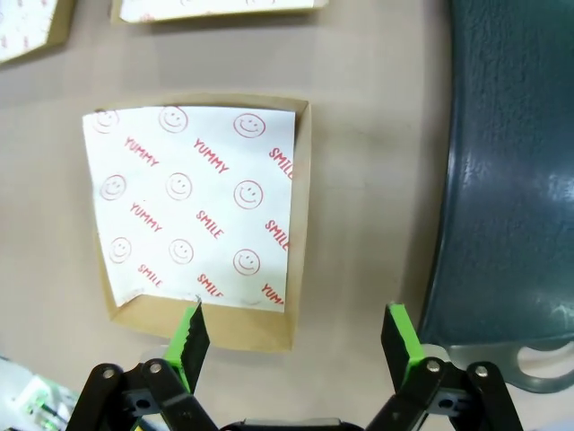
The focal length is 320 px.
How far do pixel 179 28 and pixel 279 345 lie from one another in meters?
0.212

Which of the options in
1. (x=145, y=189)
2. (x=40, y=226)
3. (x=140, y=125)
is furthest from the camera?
(x=40, y=226)

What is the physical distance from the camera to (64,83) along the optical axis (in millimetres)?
192

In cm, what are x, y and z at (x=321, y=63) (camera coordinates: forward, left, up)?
(17.7, -2.0, 9.5)

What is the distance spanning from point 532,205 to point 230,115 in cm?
20.1

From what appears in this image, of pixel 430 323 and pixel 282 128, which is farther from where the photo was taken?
pixel 430 323

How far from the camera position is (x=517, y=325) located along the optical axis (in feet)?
0.639

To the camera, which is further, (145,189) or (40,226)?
(40,226)

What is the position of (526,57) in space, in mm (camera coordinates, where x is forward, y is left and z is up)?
(152, -158, 110)

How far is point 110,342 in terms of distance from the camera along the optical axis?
0.784 feet

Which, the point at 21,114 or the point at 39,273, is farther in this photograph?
the point at 39,273

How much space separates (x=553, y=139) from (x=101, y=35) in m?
0.327

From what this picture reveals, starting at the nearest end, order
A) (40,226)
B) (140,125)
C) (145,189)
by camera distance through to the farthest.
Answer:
(140,125)
(145,189)
(40,226)

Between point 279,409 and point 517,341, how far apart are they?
19.9 centimetres

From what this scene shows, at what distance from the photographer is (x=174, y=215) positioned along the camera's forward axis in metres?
0.202

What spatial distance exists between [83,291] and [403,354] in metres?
0.246

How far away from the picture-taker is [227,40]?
178 millimetres

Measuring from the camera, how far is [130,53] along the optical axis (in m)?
0.184

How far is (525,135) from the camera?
0.541 feet

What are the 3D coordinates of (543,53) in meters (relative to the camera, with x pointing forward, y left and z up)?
(0.149, -0.174, 0.116)

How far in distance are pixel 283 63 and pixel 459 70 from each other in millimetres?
107

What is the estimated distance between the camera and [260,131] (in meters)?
0.179

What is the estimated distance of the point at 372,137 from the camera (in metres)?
0.184
